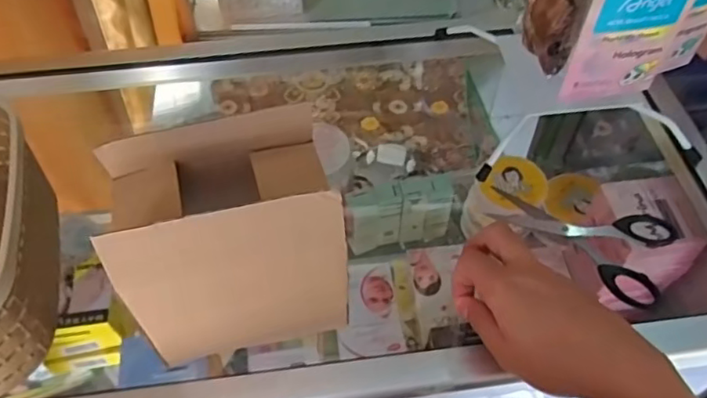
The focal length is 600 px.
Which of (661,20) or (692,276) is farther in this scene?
(692,276)

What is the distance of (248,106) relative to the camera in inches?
79.54

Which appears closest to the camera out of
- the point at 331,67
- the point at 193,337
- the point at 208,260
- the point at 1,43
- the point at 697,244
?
the point at 208,260

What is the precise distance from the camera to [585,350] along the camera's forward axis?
354mm

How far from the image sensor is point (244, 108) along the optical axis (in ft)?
6.613

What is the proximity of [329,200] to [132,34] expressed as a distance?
1.325 metres

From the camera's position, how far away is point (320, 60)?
1962 millimetres

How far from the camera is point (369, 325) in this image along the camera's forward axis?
0.654m

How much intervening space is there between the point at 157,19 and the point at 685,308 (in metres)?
1.485

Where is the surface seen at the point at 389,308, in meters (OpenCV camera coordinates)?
(0.040, 0.122, 0.667)

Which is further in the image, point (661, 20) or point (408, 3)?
point (408, 3)

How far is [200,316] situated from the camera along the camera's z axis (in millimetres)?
372

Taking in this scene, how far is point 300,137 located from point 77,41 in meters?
0.859

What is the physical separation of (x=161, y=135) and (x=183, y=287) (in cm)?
9.3

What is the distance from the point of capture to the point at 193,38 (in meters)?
1.975

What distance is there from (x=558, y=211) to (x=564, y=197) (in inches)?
0.72

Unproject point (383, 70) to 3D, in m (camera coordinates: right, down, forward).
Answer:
(0.100, -0.426, 1.991)

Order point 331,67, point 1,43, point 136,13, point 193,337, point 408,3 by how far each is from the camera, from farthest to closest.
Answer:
point 408,3 → point 331,67 → point 136,13 → point 1,43 → point 193,337

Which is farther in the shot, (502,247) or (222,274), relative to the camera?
(502,247)

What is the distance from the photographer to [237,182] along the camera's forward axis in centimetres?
38.6

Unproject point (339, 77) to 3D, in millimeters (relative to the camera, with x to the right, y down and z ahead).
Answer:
(-45, -401, 1971)

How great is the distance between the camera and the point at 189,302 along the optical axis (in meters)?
0.356

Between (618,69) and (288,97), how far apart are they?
1610mm
